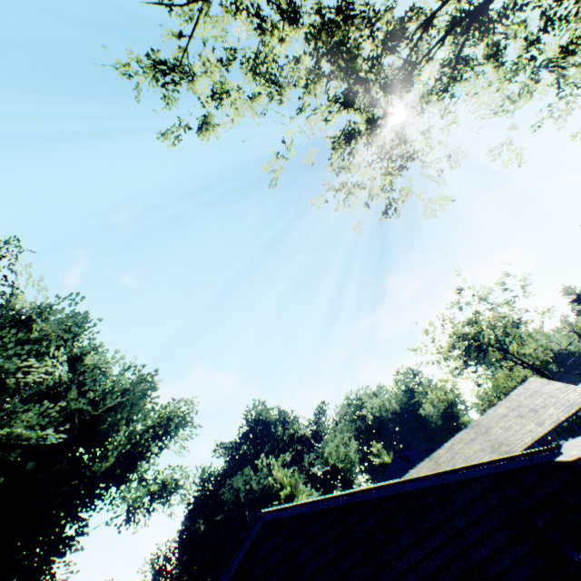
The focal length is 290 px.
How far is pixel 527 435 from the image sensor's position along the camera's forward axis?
524 inches

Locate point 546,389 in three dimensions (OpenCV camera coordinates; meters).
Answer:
(13.66, 5.30, 15.48)

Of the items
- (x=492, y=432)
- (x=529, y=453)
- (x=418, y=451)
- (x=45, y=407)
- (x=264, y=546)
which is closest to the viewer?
(x=529, y=453)

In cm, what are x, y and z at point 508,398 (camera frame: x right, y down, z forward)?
(1340, 660, 1783)

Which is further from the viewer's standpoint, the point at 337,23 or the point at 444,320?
the point at 444,320

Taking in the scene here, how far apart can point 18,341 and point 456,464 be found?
2912 cm

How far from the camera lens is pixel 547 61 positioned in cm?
859

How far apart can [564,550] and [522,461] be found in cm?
182

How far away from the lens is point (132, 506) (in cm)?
2816

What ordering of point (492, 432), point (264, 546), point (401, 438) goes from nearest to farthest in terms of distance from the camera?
1. point (264, 546)
2. point (492, 432)
3. point (401, 438)

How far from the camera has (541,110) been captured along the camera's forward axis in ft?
33.4

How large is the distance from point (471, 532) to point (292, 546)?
13.7 ft

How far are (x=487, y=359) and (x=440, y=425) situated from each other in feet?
77.5

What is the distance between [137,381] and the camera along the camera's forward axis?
3100 cm

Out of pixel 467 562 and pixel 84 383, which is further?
pixel 84 383

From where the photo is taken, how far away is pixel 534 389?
16453mm

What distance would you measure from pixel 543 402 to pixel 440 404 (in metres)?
71.0

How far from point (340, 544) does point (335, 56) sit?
13565mm

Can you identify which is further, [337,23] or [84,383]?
[84,383]

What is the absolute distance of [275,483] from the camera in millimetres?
36406

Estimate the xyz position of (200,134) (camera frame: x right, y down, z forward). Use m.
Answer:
(-3.74, -6.44, 12.02)

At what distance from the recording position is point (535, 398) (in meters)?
15.6

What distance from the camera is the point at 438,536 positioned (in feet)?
19.8
